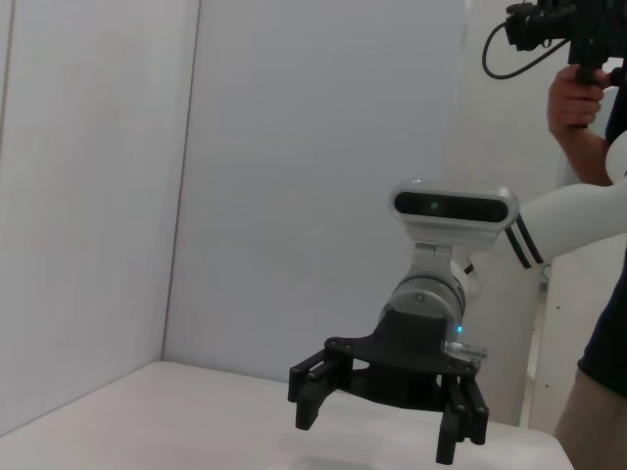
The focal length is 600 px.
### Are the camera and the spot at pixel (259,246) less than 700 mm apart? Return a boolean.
false

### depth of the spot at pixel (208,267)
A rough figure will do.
902 mm

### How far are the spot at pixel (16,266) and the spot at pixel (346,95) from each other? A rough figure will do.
483 mm

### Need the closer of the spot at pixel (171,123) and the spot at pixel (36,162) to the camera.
the spot at pixel (36,162)

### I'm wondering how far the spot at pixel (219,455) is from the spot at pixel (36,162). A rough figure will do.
348 mm

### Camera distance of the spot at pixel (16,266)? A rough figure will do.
587 mm

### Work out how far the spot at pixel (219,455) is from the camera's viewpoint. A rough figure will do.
617 mm

